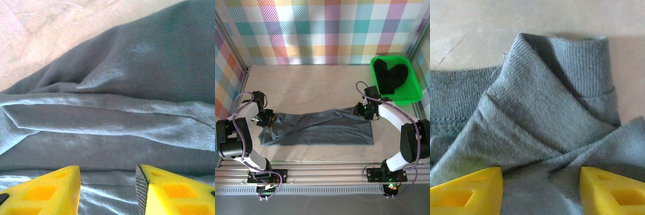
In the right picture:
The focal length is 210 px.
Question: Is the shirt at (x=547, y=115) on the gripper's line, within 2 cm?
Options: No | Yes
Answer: No

